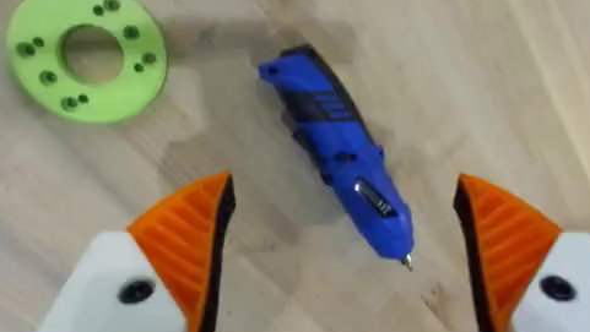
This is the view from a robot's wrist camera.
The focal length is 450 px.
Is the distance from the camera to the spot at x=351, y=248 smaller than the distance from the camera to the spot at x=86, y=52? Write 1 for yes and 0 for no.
0
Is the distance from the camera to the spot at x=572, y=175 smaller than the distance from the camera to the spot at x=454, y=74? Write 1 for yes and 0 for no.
0
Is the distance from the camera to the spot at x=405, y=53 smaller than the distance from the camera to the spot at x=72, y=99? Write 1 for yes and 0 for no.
0
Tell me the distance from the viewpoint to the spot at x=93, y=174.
About 33.8 centimetres.
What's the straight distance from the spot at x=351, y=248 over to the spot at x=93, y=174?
About 22.2 centimetres.
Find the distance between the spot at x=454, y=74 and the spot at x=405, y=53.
About 5.3 centimetres.
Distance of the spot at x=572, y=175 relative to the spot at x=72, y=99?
About 47.2 centimetres.
